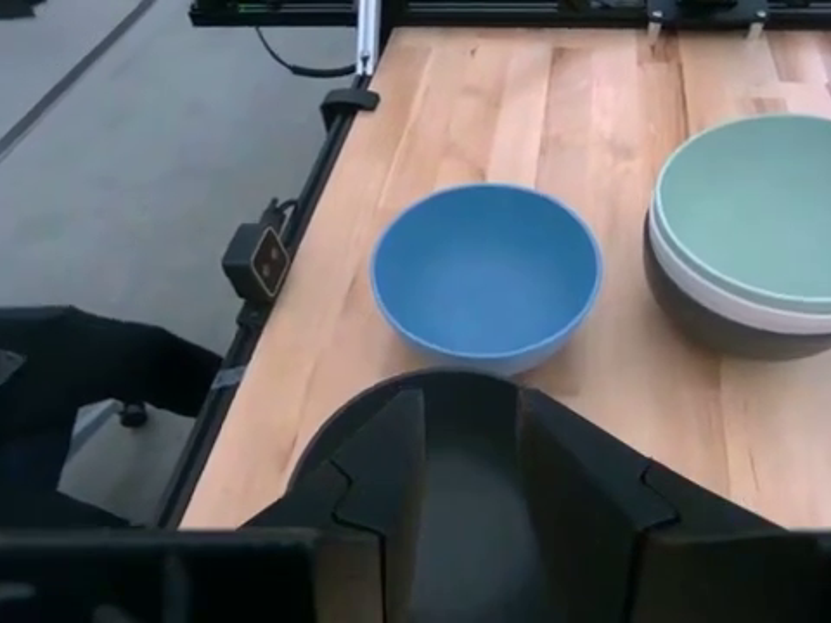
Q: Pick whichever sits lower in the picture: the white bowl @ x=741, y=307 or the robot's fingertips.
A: In the picture, the robot's fingertips appear lower than the white bowl @ x=741, y=307.
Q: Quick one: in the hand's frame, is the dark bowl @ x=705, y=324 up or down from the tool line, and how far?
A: The TCP, moving up or down in the gripper's frame to center on the dark bowl @ x=705, y=324, needs to go 7.1 centimeters down.
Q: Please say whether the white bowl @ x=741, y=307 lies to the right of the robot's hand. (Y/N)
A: Y
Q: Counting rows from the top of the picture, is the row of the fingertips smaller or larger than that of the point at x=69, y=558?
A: The row number is smaller for the fingertips.
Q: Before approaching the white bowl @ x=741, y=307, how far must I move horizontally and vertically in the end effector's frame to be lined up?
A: It's 16.6 centimeters to the right and 5.0 centimeters down.
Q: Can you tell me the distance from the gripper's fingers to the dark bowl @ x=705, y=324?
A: That's about 28.6 centimeters.
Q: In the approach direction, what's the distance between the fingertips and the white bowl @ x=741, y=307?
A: Approximately 19.8 centimeters.
